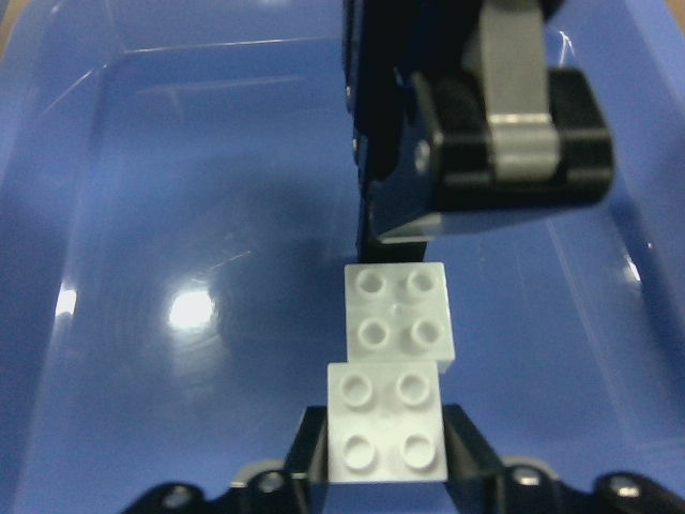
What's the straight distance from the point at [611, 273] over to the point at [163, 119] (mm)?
188 millimeters
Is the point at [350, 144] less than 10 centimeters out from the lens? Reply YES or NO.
NO
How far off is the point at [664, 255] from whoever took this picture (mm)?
177 millimeters
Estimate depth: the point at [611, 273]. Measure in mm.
177 millimeters
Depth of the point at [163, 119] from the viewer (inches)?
8.4 inches
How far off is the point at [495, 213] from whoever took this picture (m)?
0.073 meters
